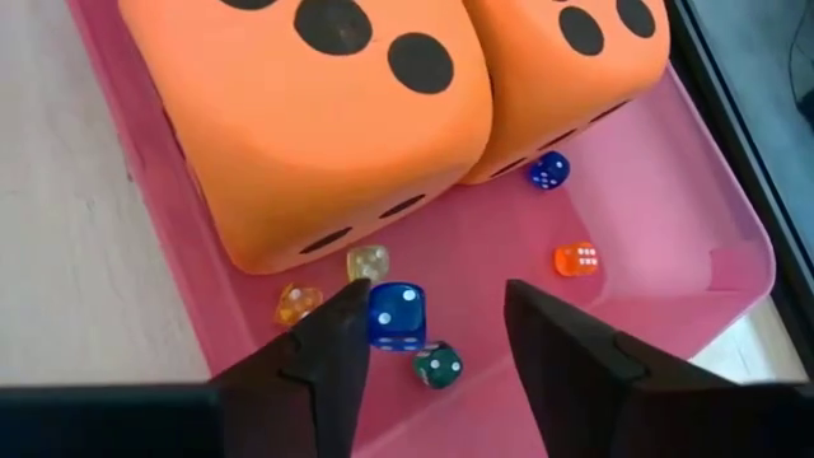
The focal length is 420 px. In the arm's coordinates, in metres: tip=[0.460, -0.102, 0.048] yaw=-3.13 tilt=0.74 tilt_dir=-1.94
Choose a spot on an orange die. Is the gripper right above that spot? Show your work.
Orange die: pixel (575, 256)
Where the gripper would land: (384, 318)
Error right in the image ≈ 0.091 m
Error up in the image ≈ 0.031 m
Image right, in the arm's axes = (cos(yaw), sin(yaw)) = (cos(-3.13), sin(-3.13)) = (-1.000, -0.012)
Image up, in the arm's axes = (-sin(yaw), cos(yaw)) = (0.012, -1.000)
Move = error right × image right + error up × image up = 0.091 × (-1.000, -0.012) + 0.031 × (0.012, -1.000) = (-0.091, -0.032) m
Goal = tip + move = (0.460, -0.102) + (-0.091, -0.032) = (0.369, -0.134) m
Distance to move = √((-0.091)² + (-0.032)²) = 0.096 m
Lined up (within 0.02 m)? 0.096 ≥ 0.02, so no
